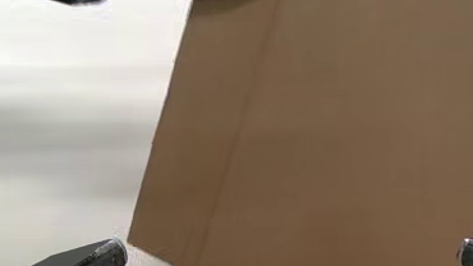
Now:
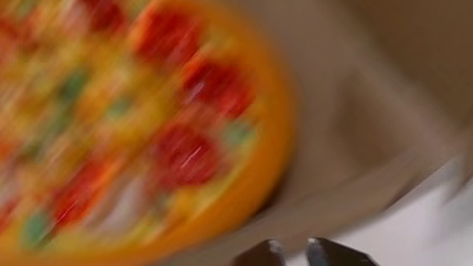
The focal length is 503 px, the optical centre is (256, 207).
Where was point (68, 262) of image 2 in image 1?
out of view
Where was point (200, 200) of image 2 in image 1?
out of view
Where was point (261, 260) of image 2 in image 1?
on the gripper
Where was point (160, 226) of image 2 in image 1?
out of view
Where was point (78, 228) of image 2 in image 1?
out of view
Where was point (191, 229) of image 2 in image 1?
out of view
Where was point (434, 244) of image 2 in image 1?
out of view
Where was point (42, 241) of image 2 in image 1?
out of view
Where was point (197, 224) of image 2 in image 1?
out of view
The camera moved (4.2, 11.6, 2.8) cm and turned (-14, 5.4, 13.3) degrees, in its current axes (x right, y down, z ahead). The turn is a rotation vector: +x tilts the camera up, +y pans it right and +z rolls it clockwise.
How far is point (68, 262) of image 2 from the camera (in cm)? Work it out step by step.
Match in image 1: out of view, so can't triangulate
Depth ≈ 16.9 cm
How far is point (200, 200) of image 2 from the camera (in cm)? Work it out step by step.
Match in image 1: out of view, so can't triangulate
Depth ≈ 18.5 cm
